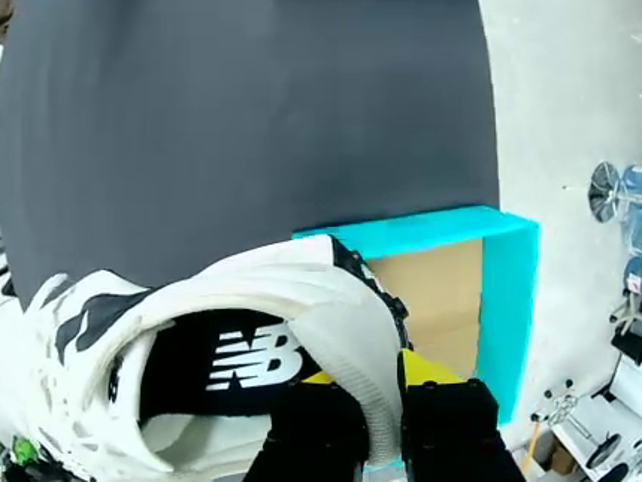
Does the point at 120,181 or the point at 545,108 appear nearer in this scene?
the point at 120,181

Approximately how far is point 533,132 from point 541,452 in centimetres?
275.1

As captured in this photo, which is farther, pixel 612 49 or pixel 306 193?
pixel 612 49

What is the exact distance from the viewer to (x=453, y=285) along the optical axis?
47.0 cm

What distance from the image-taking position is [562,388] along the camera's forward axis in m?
1.666

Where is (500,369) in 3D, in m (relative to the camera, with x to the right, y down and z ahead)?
(0.290, 0.221, 0.431)

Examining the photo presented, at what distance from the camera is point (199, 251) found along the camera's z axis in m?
0.435

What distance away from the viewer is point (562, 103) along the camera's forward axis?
45.57 inches

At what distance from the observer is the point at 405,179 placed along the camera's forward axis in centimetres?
42.6

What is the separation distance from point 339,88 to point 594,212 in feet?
6.015

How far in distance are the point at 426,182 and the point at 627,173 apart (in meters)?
1.950

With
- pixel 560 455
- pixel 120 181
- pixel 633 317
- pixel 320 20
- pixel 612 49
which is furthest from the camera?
pixel 560 455

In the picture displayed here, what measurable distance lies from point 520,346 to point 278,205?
403mm

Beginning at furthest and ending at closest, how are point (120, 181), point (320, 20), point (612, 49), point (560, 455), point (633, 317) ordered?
point (560, 455) → point (633, 317) → point (612, 49) → point (120, 181) → point (320, 20)

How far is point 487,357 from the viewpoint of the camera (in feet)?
1.558

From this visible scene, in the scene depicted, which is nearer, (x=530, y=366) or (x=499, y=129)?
(x=499, y=129)

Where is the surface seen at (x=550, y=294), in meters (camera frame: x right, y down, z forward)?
(1.290, 0.323, 1.427)

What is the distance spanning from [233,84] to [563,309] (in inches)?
79.98

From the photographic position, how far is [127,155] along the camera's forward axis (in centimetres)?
39.3

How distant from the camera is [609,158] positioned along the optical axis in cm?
124.6

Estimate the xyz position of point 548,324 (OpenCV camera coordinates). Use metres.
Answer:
(1.345, 0.527, 1.481)

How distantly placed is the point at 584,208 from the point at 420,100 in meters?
1.622

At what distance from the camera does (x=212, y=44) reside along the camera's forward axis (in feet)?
1.187
